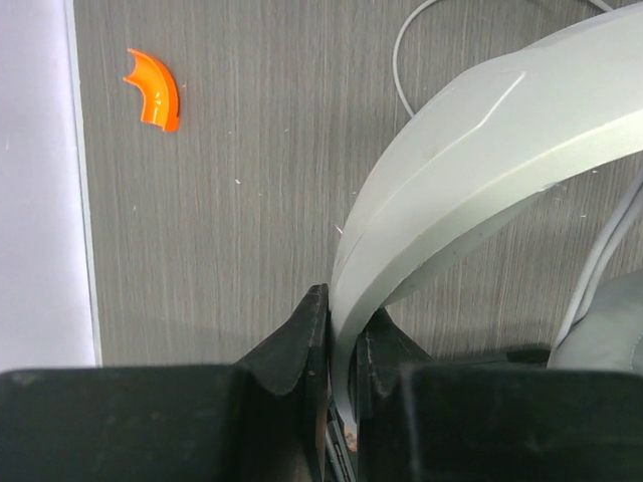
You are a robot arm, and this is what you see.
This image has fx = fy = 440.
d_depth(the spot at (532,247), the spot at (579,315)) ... 6.7 inches
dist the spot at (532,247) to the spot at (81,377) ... 14.4 inches
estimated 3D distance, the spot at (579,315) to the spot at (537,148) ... 5.3 inches
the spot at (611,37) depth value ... 3.1 inches
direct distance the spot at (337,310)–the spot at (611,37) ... 3.2 inches
